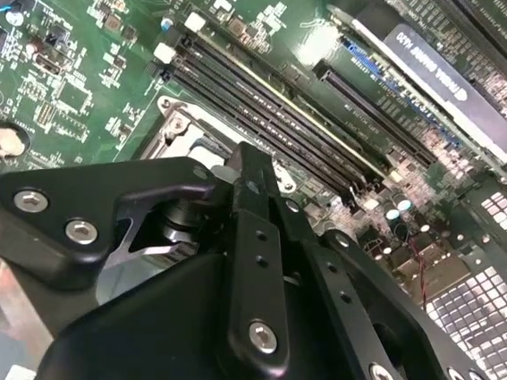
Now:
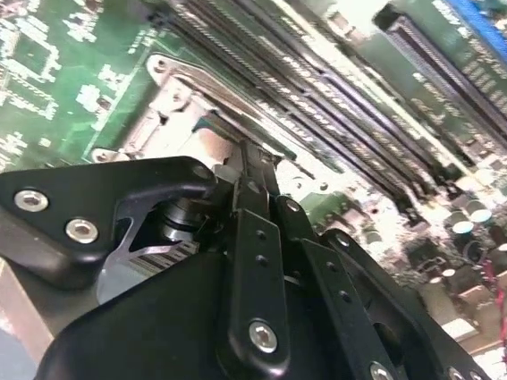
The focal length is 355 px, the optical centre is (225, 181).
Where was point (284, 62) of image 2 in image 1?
[254, 99]
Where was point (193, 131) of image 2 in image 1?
[191, 149]
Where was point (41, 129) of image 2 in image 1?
[76, 149]
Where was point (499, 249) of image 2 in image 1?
[421, 230]
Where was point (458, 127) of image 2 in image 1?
[380, 141]
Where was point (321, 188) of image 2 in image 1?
[287, 188]
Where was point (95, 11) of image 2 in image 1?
[120, 67]
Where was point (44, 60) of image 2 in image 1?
[82, 100]
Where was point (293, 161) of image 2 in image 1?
hidden
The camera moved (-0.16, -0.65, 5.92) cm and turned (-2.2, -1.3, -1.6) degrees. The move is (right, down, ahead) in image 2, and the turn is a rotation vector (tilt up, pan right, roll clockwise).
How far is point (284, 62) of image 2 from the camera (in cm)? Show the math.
Match in image 1: (254, 99)
Lens distortion: small
Corrected for the turn = (254, 99) rotated by (2.2, 1.3, 1.6) degrees = (265, 85)
Shift in y = 85 − 62 = 23 px
Pixels from centre = 85 − 181 = -96 px
Depth = (focal length × move down − pixels from centre × move ahead) / shift = (355 × (-0.65) − (-96) × 5.92) / 23 = (-230.75 − (-568.32)) / 23 = 337.57 / 23 = 14.7 cm
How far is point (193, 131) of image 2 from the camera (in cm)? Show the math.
Match in image 1: (191, 149)
Lens distortion: small
Corrected for the turn = (191, 149) rotated by (2.2, 1.3, 1.6) degrees = (200, 134)
Shift in x = 200 − 193 = 7 px, too small to triangulate
Estimated depth ≈ 15.6 cm
